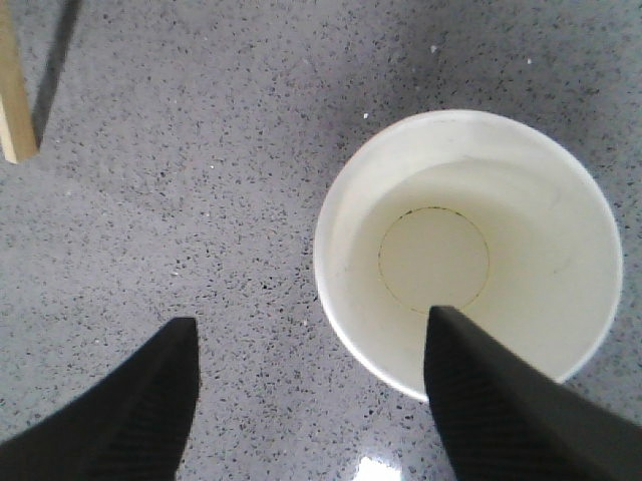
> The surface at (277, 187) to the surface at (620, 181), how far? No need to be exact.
Roughly 18 cm
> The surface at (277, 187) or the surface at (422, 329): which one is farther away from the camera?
The surface at (277, 187)
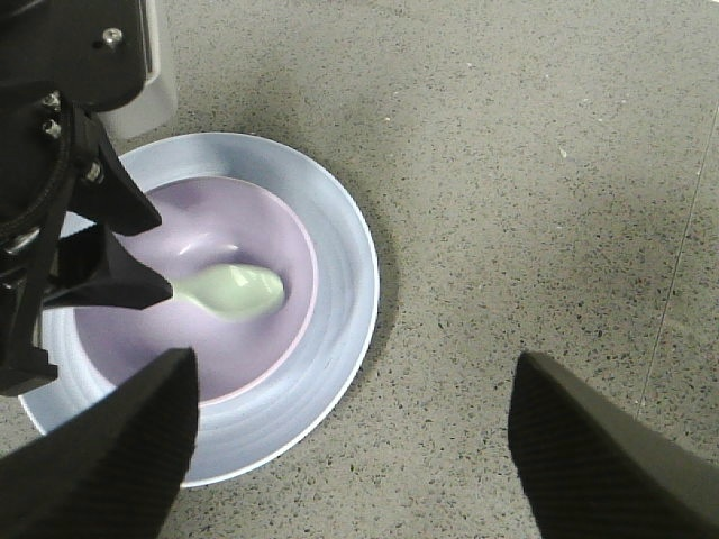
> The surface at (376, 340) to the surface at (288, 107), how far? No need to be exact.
Roughly 20 cm
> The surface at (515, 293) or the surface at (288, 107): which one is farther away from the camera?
The surface at (288, 107)
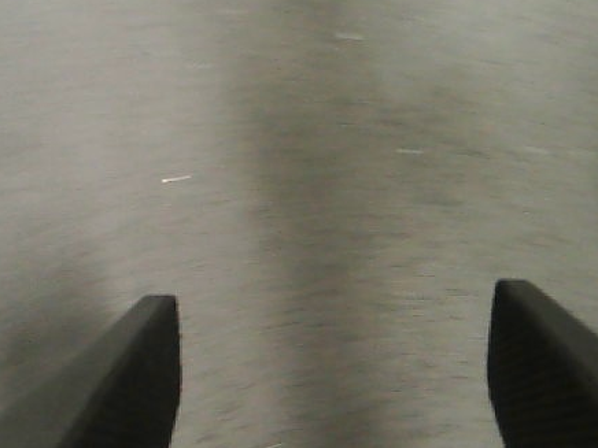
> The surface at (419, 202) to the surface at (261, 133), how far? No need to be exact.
Roughly 11 cm
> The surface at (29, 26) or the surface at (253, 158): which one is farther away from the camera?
The surface at (29, 26)
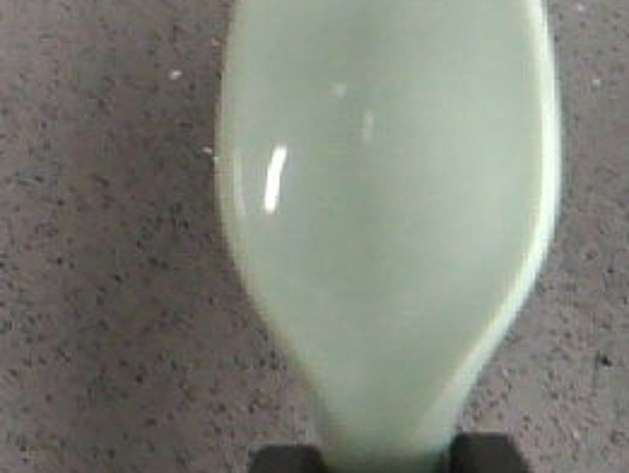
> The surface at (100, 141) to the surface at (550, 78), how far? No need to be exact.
Roughly 33 cm
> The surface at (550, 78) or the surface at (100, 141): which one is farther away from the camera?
The surface at (100, 141)
